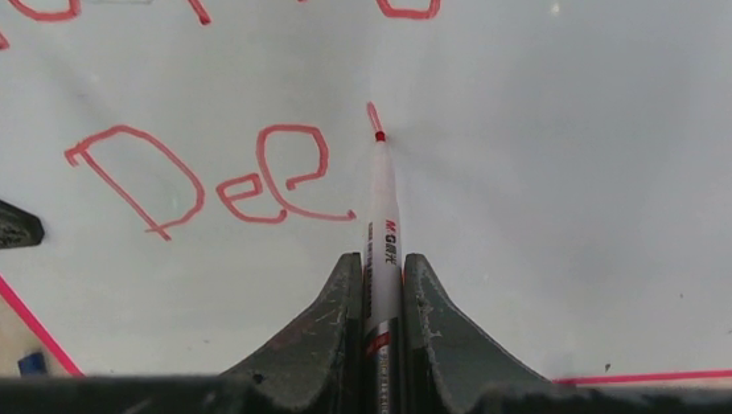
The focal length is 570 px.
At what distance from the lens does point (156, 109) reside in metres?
0.18

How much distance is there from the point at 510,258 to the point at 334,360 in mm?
166

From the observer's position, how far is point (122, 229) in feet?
0.74

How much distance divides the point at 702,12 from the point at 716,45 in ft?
0.04

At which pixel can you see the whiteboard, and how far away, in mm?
(637,130), 184 mm

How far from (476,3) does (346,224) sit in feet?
0.32

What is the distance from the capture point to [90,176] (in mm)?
207

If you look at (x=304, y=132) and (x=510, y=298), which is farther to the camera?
(x=510, y=298)

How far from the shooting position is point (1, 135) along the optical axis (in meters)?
0.19

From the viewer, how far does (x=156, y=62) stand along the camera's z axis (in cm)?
17.3

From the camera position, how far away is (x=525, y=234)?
0.727 feet

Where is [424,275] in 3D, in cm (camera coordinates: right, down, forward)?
(1.2, 1.4, 11.7)

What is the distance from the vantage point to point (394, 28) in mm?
162

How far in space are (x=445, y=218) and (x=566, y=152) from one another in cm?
5.1

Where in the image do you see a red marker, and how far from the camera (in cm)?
(381, 210), 15.8 cm

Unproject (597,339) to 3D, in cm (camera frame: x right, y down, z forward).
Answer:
(11.3, 6.5, 27.4)

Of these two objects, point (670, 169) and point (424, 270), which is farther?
point (670, 169)

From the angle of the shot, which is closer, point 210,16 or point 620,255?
point 210,16

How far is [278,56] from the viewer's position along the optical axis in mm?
170
